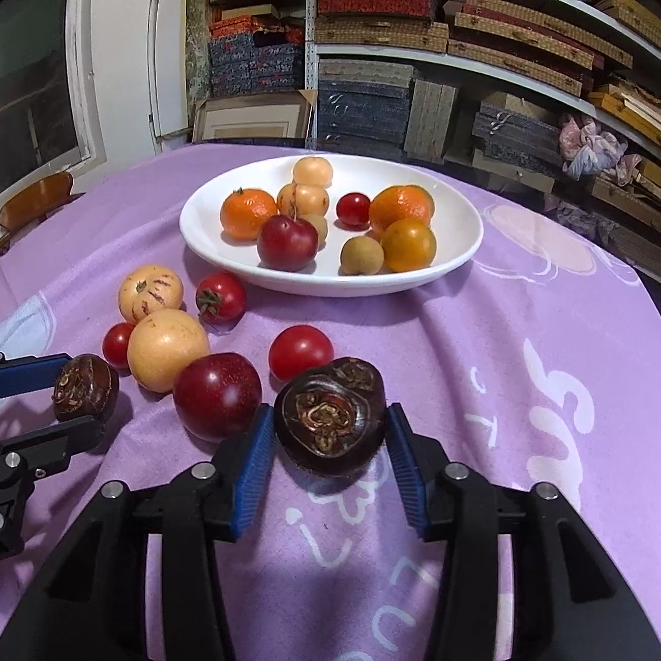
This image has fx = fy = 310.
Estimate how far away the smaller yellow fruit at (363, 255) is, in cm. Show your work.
Actual size ≈ 2.9 cm
Opposite edges: (340, 255), (384, 255)
Size in pixels = 384 - 340 = 44 px
Depth = focal length · actual size / size in pixels = 310 · 2.9 / 44 = 20.4 cm
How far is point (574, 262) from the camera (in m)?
0.276
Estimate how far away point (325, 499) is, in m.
0.119
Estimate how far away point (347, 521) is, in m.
0.112
